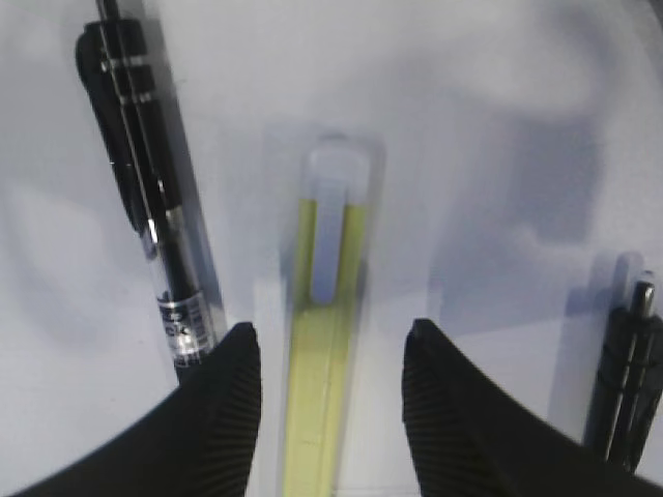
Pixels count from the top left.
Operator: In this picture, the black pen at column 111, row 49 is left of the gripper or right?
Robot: Left for the black pen at column 111, row 49.
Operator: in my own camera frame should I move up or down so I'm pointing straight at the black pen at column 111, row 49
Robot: Up in the wrist-cam view.
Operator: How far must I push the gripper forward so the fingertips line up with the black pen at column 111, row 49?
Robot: Approximately 1.6 centimetres.
